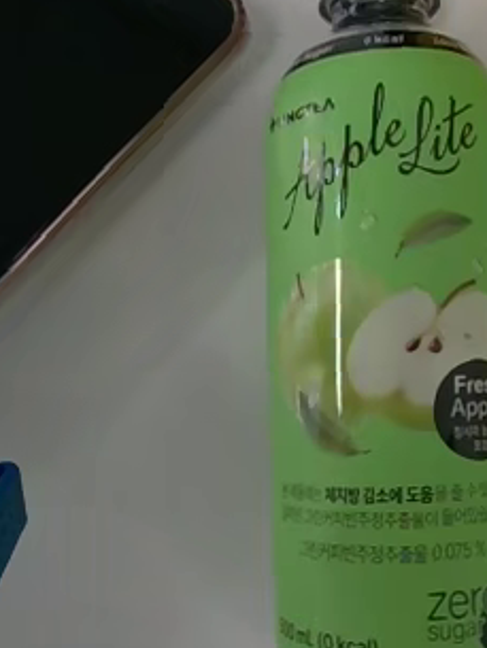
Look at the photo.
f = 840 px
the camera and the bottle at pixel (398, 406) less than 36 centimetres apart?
Yep

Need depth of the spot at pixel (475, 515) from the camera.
17.5 centimetres

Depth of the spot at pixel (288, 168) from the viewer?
19.5 centimetres

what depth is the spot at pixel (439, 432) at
17.5 centimetres

